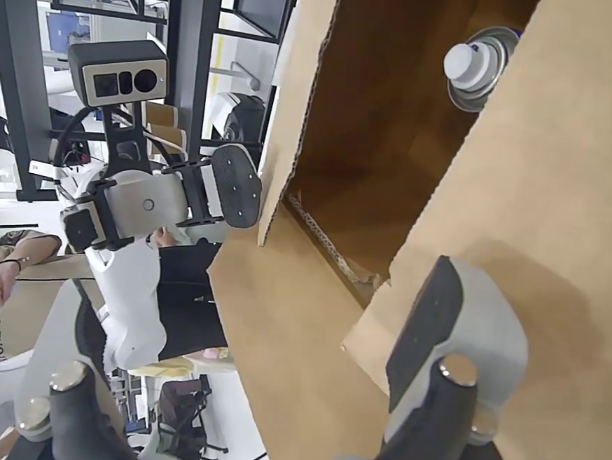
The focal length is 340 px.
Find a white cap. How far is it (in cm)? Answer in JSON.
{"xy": [470, 66], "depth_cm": 15.9}
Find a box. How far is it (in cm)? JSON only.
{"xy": [585, 189], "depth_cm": 9.0}
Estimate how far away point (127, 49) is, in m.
0.25
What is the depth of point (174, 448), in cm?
254.3
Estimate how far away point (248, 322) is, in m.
0.27
